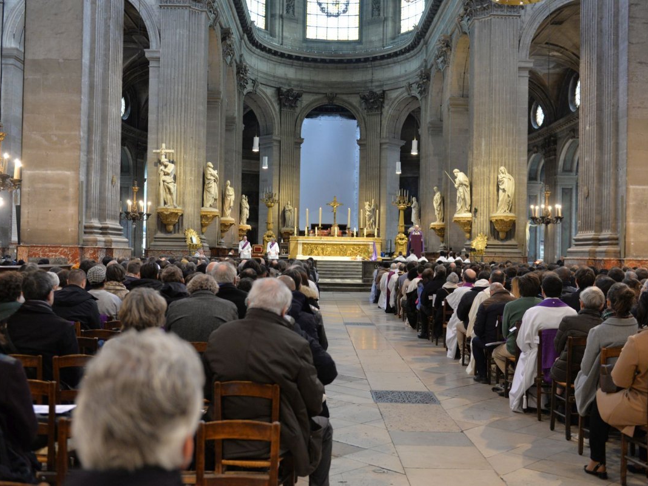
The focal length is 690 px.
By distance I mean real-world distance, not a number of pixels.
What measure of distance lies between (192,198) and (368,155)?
63.7ft

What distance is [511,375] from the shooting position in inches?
358

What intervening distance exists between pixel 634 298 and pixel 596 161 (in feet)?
34.9

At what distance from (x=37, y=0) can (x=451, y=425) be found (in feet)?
37.9

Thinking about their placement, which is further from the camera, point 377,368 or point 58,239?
point 58,239

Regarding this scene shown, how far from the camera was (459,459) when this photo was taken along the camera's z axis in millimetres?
5579

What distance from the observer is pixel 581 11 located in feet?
54.3

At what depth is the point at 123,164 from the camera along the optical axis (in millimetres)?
41701

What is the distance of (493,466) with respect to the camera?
540 centimetres

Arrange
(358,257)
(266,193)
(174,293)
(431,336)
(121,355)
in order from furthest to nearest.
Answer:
(266,193)
(358,257)
(431,336)
(174,293)
(121,355)

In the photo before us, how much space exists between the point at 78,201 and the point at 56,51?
2.94 metres

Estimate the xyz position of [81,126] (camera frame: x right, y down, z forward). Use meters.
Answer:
(-4.74, -2.27, 13.44)

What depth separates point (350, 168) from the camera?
44.1 m

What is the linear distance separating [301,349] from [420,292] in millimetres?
10485

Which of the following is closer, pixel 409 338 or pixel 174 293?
pixel 174 293

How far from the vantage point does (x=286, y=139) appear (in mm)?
40452

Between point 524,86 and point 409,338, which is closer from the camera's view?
point 409,338

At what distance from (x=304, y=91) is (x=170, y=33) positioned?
742 inches

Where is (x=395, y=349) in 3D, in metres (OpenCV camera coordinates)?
(1.25, 1.86, 12.02)

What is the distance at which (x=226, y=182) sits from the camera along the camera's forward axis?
102 feet

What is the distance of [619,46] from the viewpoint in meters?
14.8

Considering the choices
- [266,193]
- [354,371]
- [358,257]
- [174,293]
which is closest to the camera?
[174,293]

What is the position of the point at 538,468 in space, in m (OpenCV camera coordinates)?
(1.68, 1.77, 5.38)
